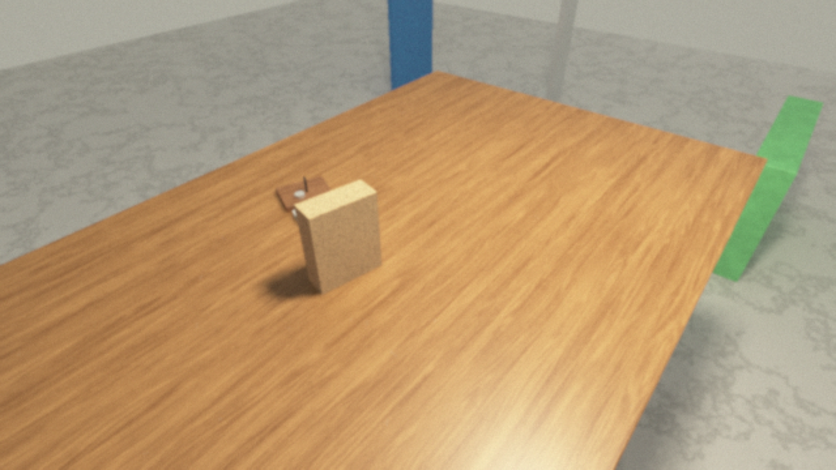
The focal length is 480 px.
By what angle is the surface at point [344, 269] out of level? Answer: 90°
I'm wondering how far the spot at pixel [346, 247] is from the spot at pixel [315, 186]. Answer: 0.275 m
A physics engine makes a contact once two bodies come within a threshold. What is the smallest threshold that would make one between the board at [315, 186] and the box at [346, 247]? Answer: 0.170 m
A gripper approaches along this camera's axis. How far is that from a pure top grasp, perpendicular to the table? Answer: 52°
